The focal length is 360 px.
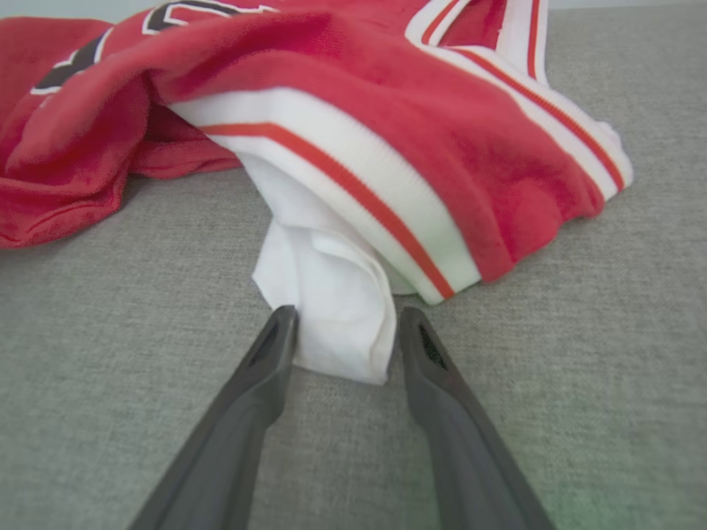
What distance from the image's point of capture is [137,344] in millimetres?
107

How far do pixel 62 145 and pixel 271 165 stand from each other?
0.264 ft

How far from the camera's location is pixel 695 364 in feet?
0.28

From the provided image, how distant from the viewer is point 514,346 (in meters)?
0.09

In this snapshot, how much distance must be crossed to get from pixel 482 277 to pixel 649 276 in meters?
0.04

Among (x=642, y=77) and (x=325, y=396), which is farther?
(x=642, y=77)

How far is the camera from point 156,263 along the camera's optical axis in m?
0.12

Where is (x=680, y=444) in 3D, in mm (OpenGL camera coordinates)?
(71, -39, -76)

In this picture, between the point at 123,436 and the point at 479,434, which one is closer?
the point at 479,434

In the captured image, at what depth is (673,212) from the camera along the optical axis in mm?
108

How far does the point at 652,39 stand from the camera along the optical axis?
0.17 metres

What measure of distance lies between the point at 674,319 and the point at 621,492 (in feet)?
0.15

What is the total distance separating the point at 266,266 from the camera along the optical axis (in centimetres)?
11.0

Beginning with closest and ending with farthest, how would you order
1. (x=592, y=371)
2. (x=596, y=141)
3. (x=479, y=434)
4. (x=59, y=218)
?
(x=479, y=434) → (x=592, y=371) → (x=596, y=141) → (x=59, y=218)

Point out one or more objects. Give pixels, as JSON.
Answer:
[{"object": "garment", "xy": [360, 111]}]

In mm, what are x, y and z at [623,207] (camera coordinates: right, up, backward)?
(83, 18, -111)

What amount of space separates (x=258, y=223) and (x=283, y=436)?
2.78 inches

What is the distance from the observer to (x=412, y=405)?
8.2 cm
